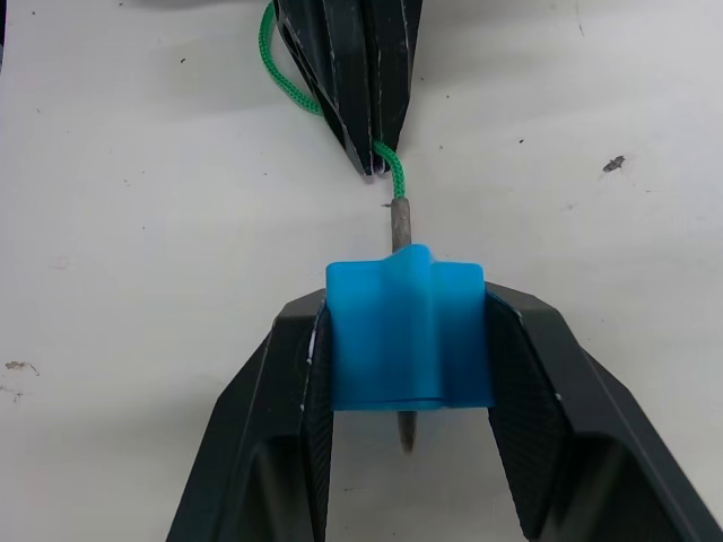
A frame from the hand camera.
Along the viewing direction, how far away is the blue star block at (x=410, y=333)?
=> about 78 millimetres
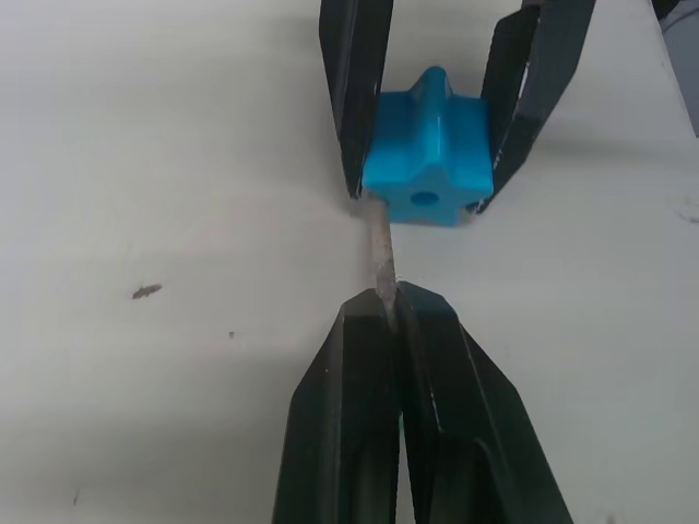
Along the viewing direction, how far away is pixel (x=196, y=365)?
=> about 100 millimetres
